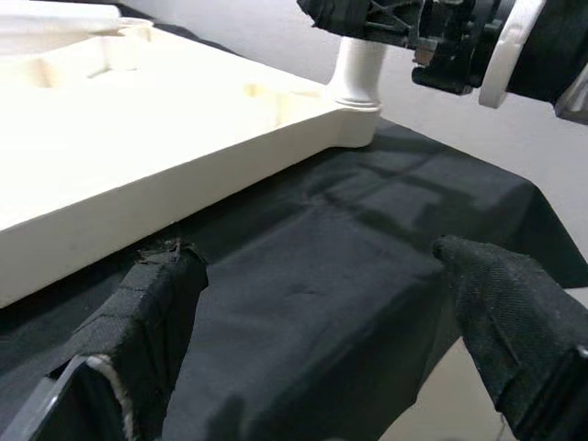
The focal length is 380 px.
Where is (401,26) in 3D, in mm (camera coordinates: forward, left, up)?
(195, -56, 104)

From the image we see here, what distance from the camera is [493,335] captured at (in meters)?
0.08

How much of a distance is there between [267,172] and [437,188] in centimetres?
14.7

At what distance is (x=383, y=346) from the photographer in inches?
7.84

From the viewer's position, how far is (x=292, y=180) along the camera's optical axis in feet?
0.96

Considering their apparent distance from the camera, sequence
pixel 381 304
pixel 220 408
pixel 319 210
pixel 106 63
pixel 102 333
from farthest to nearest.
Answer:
pixel 106 63, pixel 319 210, pixel 381 304, pixel 220 408, pixel 102 333

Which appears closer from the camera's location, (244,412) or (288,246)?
(244,412)

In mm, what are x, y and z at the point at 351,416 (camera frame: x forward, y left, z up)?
(195, -30, -102)

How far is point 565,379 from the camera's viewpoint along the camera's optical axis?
0.06 metres

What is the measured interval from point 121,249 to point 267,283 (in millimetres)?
82

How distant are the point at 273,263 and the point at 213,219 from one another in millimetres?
53

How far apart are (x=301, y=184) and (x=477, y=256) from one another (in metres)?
0.21

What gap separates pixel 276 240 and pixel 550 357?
0.580 ft

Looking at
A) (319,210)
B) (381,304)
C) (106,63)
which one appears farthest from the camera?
(106,63)

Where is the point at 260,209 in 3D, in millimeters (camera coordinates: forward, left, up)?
(254, 23, 8)

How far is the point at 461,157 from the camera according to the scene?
38.3 cm

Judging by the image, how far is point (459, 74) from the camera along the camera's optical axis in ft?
0.59

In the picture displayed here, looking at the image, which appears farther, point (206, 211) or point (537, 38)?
point (206, 211)

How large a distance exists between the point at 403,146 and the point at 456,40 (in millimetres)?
213

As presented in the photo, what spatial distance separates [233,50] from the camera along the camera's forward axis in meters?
0.64

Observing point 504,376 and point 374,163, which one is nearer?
point 504,376

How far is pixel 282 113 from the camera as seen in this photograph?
1.133 ft

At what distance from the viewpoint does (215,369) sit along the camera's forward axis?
0.514 ft
